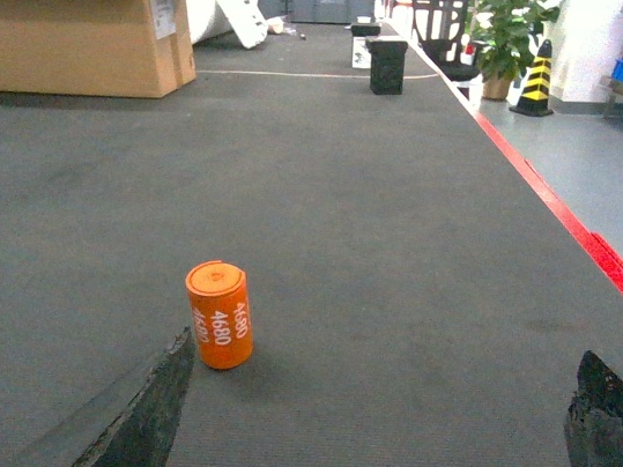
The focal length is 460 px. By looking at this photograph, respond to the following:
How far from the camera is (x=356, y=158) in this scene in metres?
0.84

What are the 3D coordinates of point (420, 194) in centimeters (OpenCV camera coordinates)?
(16.6, -5.9, 70.7)

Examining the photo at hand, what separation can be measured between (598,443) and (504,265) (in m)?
0.48

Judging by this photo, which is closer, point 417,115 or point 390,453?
point 390,453

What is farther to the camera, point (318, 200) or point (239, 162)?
point (239, 162)

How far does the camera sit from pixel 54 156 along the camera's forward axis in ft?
2.74

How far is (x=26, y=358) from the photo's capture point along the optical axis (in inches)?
15.77

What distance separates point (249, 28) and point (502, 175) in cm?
144.7

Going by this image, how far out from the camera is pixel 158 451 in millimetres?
85

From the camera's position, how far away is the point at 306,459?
1.046 ft

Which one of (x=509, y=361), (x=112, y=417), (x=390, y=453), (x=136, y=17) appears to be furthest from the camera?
(x=136, y=17)

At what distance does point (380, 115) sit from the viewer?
1.09 metres

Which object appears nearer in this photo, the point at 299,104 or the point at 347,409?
the point at 347,409

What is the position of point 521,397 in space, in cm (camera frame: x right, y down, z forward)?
(16.9, 13.1, 36.3)

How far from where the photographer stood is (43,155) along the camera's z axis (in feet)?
2.75

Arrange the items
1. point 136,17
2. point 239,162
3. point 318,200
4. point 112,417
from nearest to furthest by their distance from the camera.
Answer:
1. point 112,417
2. point 318,200
3. point 239,162
4. point 136,17

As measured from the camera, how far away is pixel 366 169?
0.80m

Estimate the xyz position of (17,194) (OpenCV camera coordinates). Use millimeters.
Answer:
(-428, -56, 692)

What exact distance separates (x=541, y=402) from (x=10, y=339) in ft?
1.50

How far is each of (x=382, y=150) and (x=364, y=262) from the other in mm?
396

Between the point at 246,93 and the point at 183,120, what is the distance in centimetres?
28.3

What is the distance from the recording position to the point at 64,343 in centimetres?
41.6

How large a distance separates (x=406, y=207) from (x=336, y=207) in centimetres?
10.0
